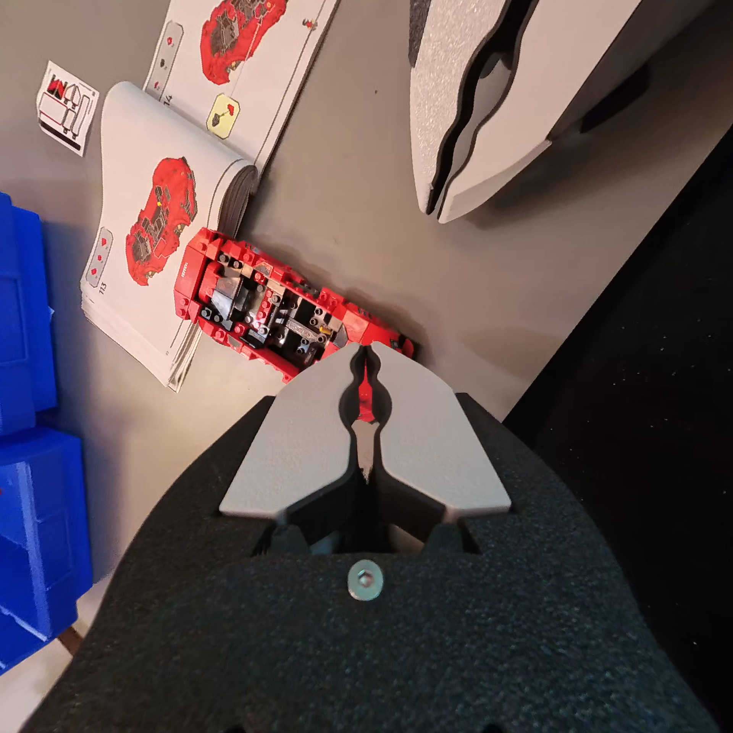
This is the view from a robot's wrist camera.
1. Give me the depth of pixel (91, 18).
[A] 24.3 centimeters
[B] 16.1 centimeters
[A]
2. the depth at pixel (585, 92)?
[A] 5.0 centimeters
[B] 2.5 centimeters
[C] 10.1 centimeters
[C]
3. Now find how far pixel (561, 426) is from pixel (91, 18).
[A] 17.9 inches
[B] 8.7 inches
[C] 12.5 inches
[A]
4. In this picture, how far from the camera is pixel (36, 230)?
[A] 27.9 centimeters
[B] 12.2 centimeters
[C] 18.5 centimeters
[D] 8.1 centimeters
[A]
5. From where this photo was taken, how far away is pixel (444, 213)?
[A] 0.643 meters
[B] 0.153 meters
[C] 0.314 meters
[B]
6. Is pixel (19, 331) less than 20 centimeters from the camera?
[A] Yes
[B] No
[B]
